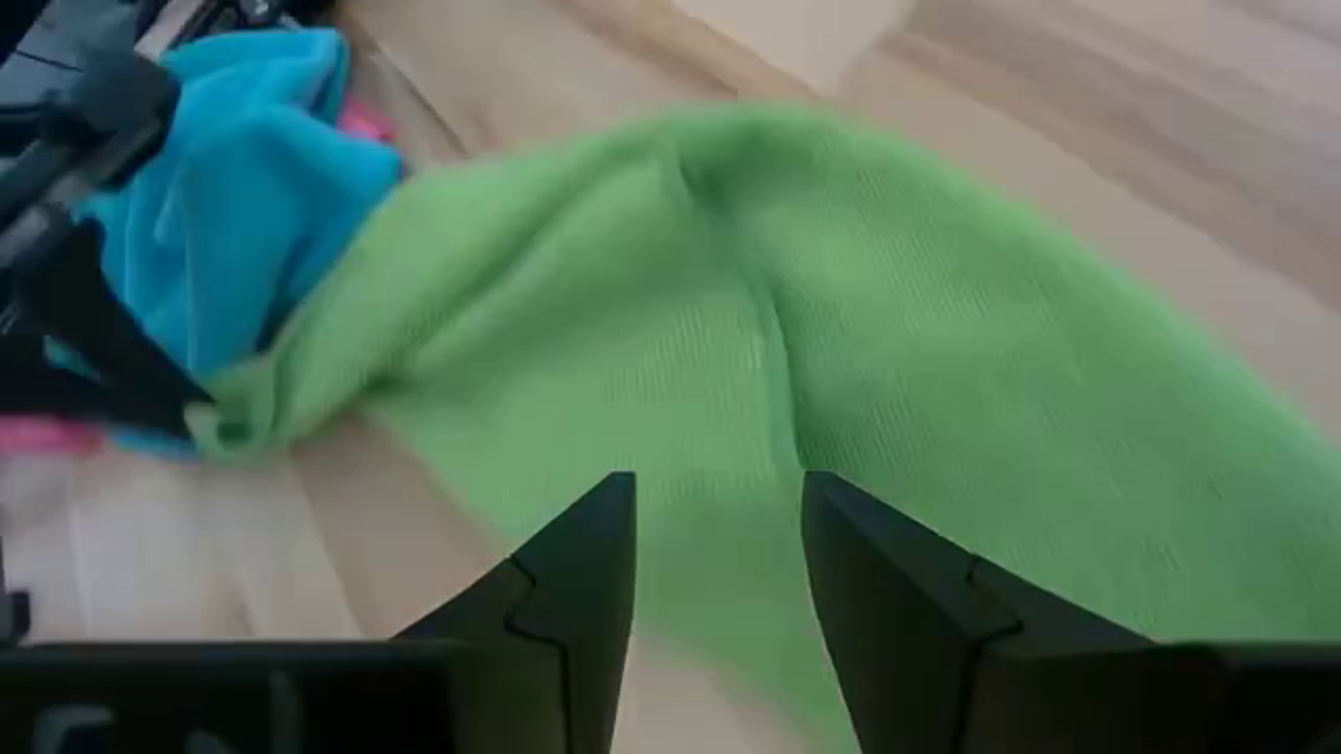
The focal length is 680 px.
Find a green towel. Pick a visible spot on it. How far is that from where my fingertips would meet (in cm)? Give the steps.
Where the fingertips would meet: at (732, 495), depth ≈ 10.9 cm
Green towel: at (715, 300), depth ≈ 20.2 cm
Ahead = object depth − fingertip depth = 20.2 − 10.9 = 9.3 cm
Right of the fingertips ≈ 0.4 cm
Down from the fingertips ≈ -4.2 cm
Distance = √(ahead² + right² + down²) = √(9.3² + 0.4² + (-4.2)²) = 10.2 cm
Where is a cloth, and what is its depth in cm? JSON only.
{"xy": [231, 220], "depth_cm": 26.8}
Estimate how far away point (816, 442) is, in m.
0.178
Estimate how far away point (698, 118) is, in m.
0.207
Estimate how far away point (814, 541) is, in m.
0.101
